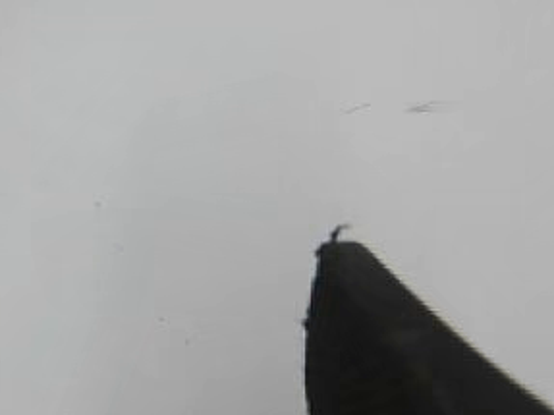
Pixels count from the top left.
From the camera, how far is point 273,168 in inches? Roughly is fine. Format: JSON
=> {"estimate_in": 15}
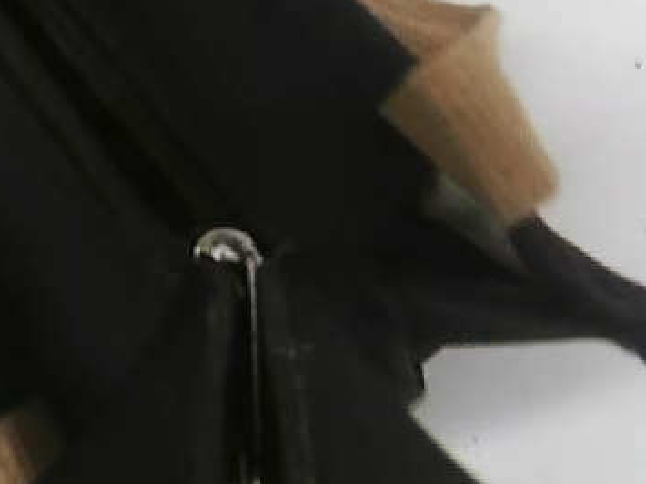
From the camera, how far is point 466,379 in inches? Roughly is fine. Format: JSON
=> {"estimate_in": 12}
